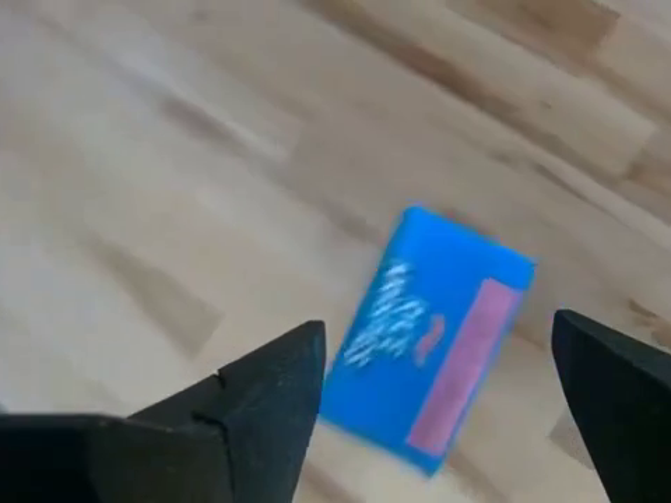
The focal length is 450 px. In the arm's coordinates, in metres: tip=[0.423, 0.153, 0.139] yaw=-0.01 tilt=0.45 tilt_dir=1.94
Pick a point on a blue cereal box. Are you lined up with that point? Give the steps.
Blue cereal box: at (442, 299)
Where the gripper would land: (449, 320)
Gap right in the image ≈ -0.002 m
Gap up in the image ≈ 0.006 m
Image right, in the arm's axes = (cos(yaw), sin(yaw)) = (cos(-0.01), sin(-0.01)) = (1.000, -0.010)
Image up, in the arm's axes = (-sin(yaw), cos(yaw)) = (0.010, 1.000)
Move = gap right × image right + gap up × image up = -0.002 × (1.000, -0.010) + 0.006 × (0.010, 1.000) = (-0.002, 0.006) m
New position = tip + move = (0.423, 0.153) + (-0.002, 0.006) = (0.421, 0.159) m
Length of the move = √((-0.002)² + 0.006²) = 0.006 m
Lined up (within 0.02 m)? 0.006 < 0.02, so yes
